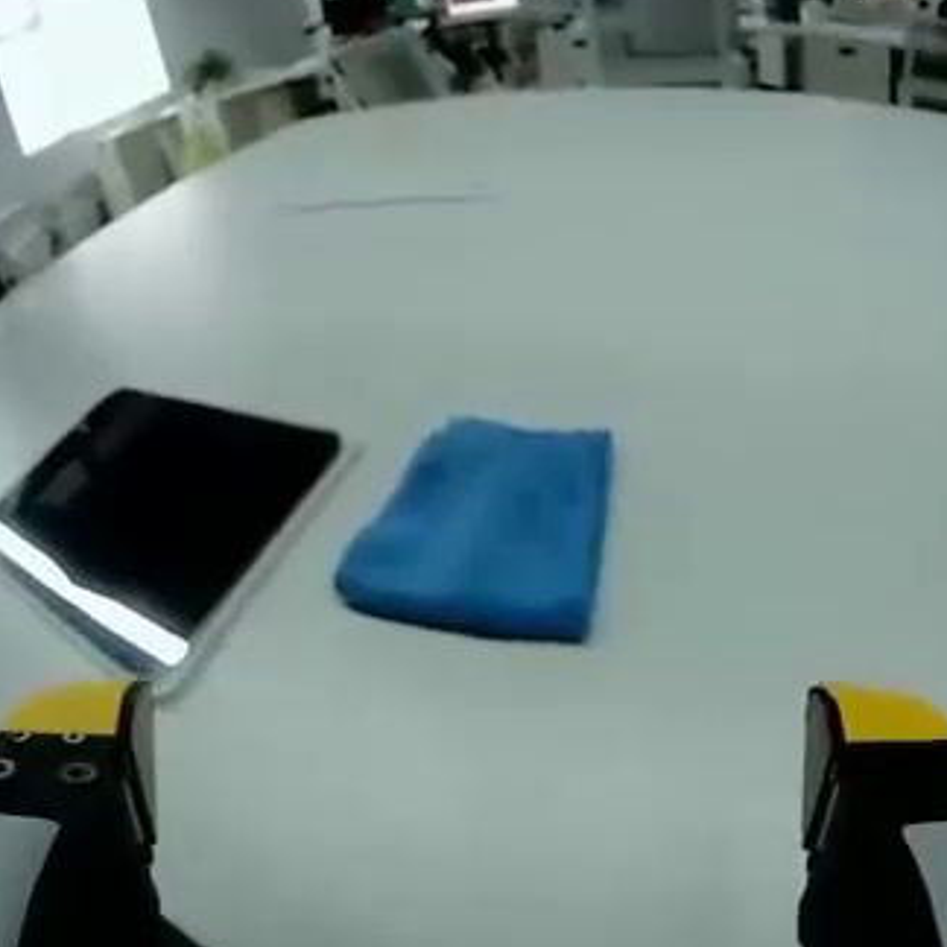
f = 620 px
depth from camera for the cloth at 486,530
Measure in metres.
Around 0.233 metres

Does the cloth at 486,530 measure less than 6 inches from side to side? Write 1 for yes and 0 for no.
1

